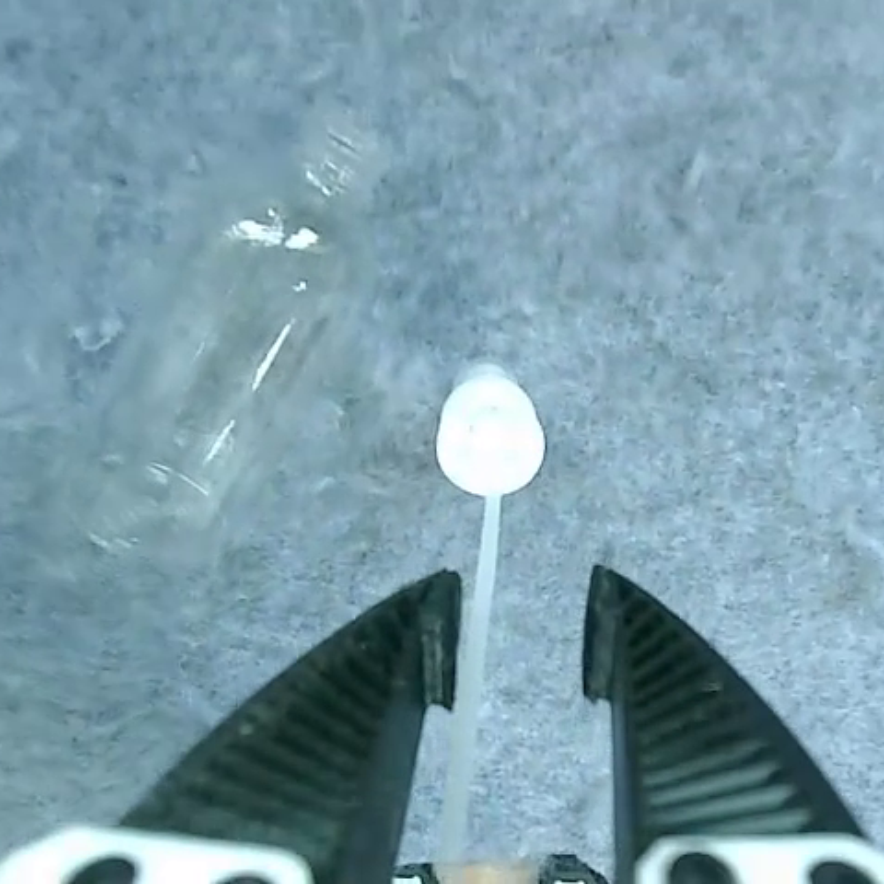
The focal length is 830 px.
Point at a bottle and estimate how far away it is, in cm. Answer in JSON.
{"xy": [251, 317], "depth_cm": 21.0}
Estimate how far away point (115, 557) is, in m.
0.237
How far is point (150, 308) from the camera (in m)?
0.209
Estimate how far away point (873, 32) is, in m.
0.182
